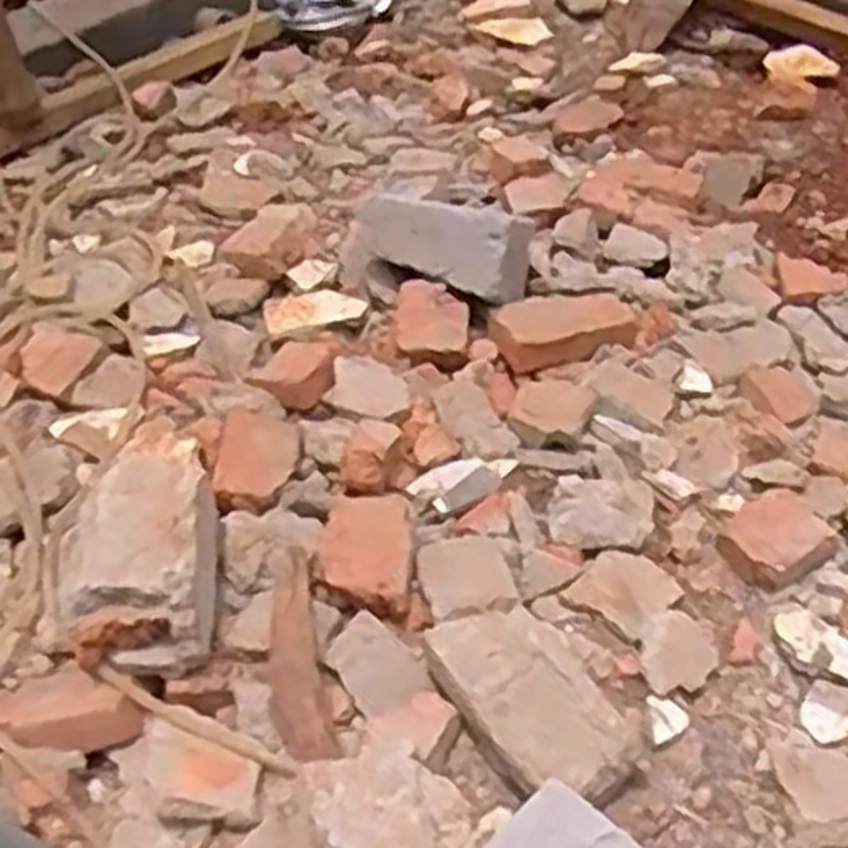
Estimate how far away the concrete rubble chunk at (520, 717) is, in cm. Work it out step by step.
Edge pixels: (458, 618), (604, 803)
Actual span ≈ 20.4 cm
Span in pixels = √((604 − 458)² + (803 − 618)²) = 236 px
Focal length ≈ 1080 px
Distance = focal length × actual span ÷ span in pixels = 1080 × 20.4 ÷ 236 = 93.4 cm
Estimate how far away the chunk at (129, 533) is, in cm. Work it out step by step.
Edge pixels: (163, 418), (161, 676)
Actual span ≈ 24.0 cm
Span in pixels = √((163 − 161)² + (676 − 418)²) = 258 px
Distance = focal length × actual span ÷ span in pixels = 1080 × 24.0 ÷ 258 = 100.5 cm
